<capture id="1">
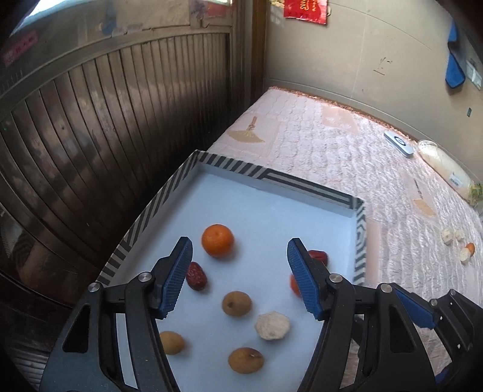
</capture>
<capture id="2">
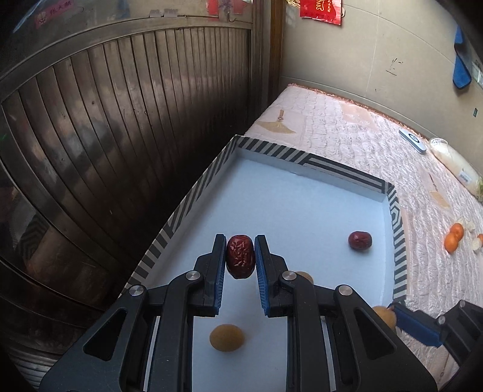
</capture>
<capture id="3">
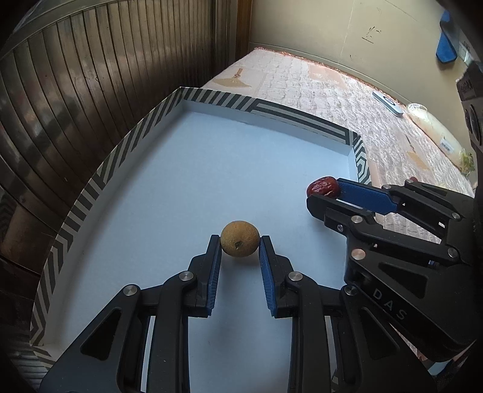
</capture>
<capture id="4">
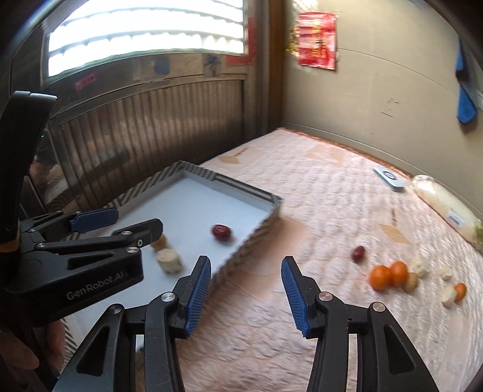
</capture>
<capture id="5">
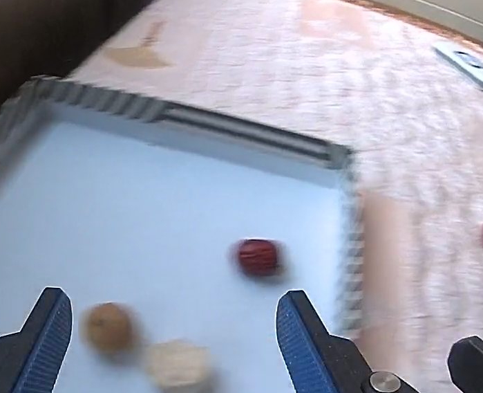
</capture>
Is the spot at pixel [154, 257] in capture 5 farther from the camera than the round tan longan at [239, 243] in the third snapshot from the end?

Yes.

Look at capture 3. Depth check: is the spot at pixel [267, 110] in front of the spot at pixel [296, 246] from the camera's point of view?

No.

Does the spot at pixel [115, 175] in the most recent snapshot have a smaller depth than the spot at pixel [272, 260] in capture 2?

No.

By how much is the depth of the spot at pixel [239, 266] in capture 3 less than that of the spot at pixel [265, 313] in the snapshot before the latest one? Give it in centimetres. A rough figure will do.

4 cm.

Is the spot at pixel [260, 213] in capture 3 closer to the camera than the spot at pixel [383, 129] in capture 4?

Yes.

